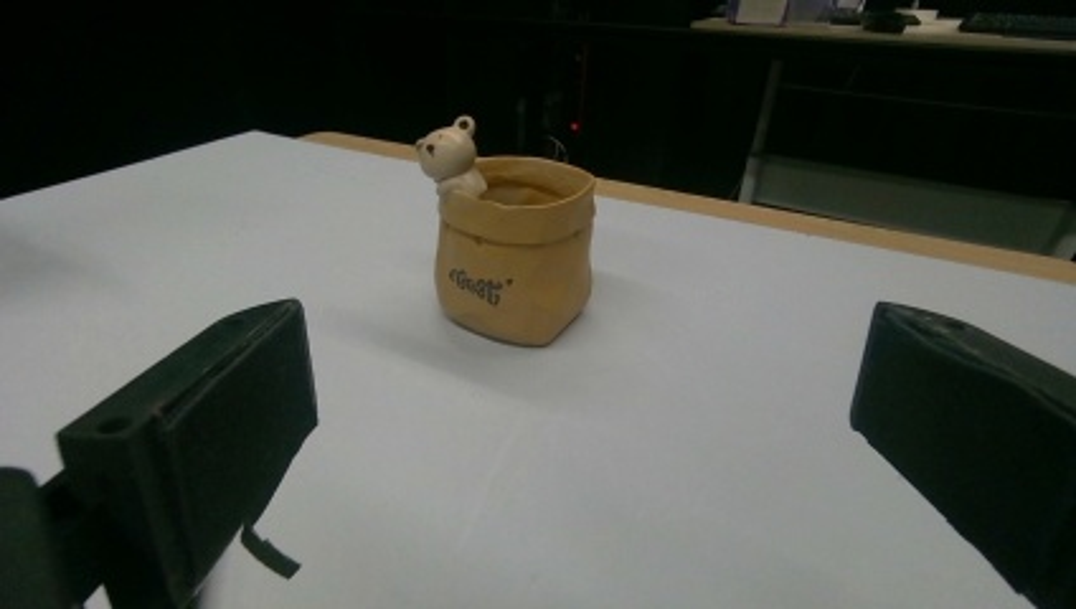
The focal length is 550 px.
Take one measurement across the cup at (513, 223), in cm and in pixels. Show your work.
Actual span ≈ 10.4 cm
Endpoints: (504, 158), (531, 346)
Apparent span = √((531 − 504)² + (346 − 158)²) = 190 px
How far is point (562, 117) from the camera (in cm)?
201.5
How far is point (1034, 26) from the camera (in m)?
1.059
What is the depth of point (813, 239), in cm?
39.7
